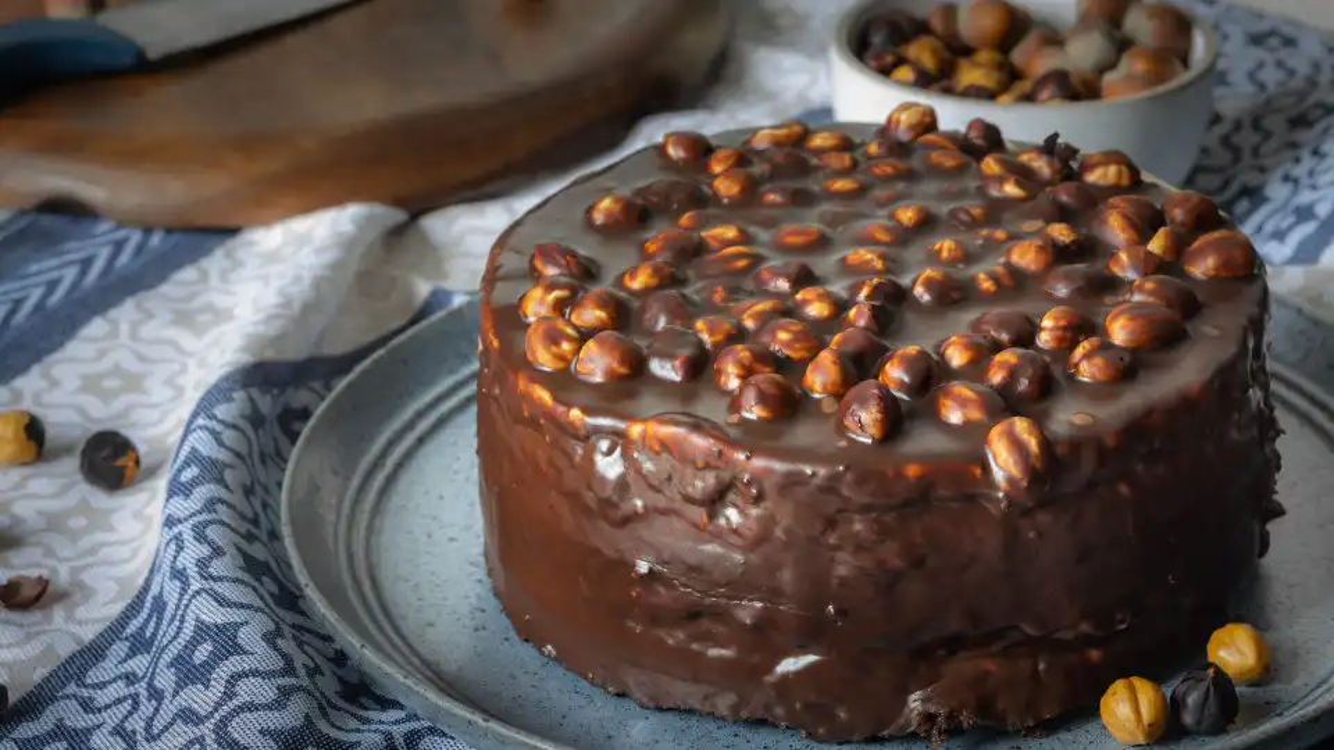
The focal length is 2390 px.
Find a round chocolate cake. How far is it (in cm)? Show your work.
Position in the image: (873, 427)
Endpoints: (478, 432), (1273, 421)
Span in the image = sqrt((1273 - 478)^2 + (432 - 421)^2) = 795 px
Physical span: about 16.5 cm
Distance from the camera = focal length * physical span / span in the image = 2390 * 16.5 / 795 = 49.6 cm
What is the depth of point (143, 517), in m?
0.602
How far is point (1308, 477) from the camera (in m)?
0.566
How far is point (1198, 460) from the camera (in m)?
0.491
